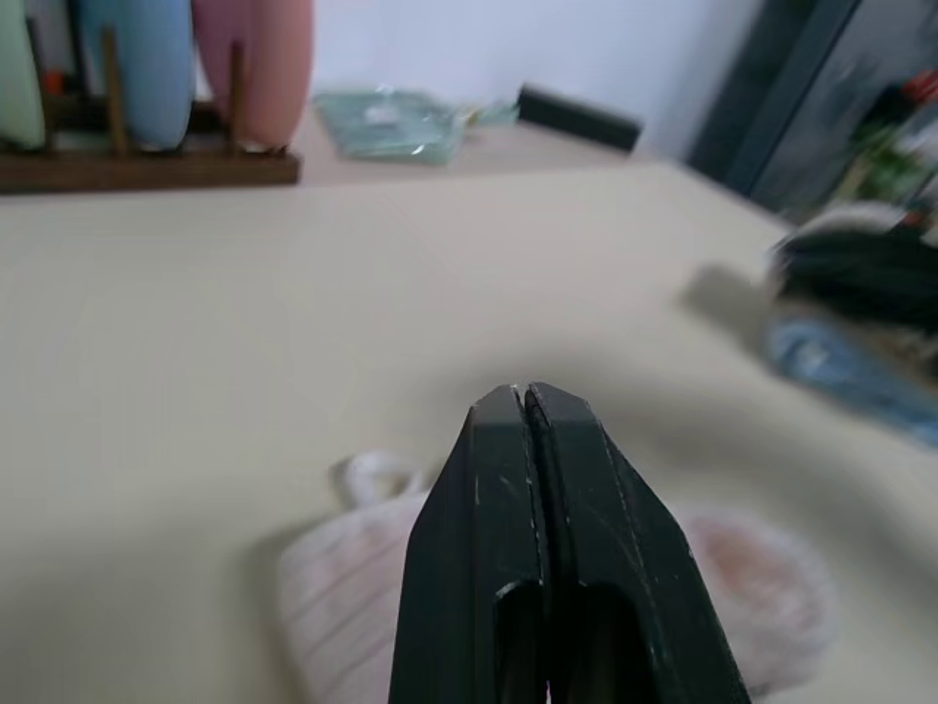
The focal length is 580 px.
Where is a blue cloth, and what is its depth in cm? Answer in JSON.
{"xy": [809, 351], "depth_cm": 39.1}
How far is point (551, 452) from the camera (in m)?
0.07
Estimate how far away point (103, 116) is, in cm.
38.4
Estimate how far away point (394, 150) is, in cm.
51.7
